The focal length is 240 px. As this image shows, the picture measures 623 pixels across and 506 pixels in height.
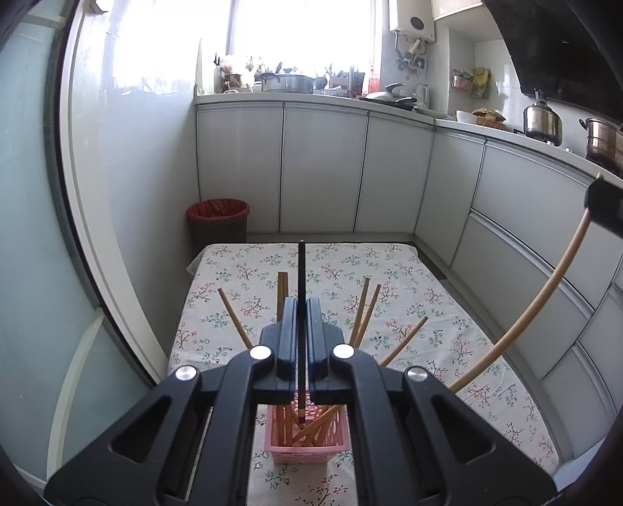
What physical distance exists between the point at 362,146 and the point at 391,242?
23.61 inches

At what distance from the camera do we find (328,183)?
112.4 cm

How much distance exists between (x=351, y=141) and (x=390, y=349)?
0.944m

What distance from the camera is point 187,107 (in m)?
0.776

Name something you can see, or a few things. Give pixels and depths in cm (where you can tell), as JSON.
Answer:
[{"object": "red-lined bin", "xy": [218, 220], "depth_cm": 83.8}, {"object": "desk", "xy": [448, 311], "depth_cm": 44.5}, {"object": "pink basket", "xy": [308, 454]}, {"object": "black chopstick", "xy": [301, 273]}, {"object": "white cabinets", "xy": [323, 167], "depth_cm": 108.4}]

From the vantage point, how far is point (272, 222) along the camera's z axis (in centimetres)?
118.7

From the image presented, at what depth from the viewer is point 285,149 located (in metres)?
1.019

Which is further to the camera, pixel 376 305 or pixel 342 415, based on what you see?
pixel 376 305

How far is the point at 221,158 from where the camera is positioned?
3.284ft

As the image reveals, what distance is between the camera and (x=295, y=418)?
0.193m

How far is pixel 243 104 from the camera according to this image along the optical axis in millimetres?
891

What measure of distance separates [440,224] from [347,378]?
123.7 centimetres

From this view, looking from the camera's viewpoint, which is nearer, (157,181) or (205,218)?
(157,181)

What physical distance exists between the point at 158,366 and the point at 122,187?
0.392m

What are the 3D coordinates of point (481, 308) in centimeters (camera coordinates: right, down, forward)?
(79.8, 27.9, 80.9)

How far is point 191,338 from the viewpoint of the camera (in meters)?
0.360

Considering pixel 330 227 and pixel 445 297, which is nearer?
pixel 445 297

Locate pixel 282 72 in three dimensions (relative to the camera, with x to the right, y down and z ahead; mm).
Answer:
(-92, -837, 944)
